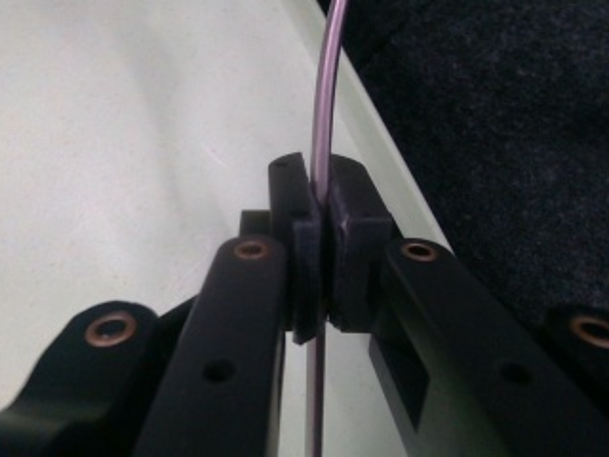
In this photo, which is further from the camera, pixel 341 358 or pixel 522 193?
pixel 522 193

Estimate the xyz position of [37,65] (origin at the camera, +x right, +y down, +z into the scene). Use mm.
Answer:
(-114, -70, 170)

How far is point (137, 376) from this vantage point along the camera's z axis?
5.5 centimetres

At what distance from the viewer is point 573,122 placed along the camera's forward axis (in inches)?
5.98

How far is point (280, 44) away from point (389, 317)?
0.446 feet

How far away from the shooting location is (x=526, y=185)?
17.0 cm

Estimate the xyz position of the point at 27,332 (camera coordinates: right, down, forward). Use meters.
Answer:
(-0.104, 0.039, 0.149)

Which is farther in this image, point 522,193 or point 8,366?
point 522,193

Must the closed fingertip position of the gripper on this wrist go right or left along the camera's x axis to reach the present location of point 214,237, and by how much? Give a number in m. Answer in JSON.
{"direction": "left", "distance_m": 0.034}

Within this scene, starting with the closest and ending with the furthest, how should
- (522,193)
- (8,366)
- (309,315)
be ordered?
(309,315) < (8,366) < (522,193)

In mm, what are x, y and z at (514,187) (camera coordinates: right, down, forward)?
(85, -17, 172)

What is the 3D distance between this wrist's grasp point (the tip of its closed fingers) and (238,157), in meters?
0.066

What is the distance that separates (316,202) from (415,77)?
107 millimetres

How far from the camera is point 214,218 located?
6.26 inches

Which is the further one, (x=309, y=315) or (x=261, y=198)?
(x=261, y=198)

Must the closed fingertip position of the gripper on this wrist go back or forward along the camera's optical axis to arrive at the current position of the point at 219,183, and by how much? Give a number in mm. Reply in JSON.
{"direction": "forward", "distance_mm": 54}

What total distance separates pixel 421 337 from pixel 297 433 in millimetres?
100

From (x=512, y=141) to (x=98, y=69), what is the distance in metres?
0.172

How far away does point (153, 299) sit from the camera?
0.152 m

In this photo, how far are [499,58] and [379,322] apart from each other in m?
0.122

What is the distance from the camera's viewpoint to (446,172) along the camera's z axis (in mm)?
180

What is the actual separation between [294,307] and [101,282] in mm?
99

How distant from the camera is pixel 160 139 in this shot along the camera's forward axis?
0.165m

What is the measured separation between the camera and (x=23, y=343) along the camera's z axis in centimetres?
14.8

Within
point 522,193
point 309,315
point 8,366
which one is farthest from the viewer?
point 522,193

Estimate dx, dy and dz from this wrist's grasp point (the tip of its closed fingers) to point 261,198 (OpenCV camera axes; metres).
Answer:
(-0.016, -0.007, 0.053)

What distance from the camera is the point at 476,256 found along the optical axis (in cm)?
18.7
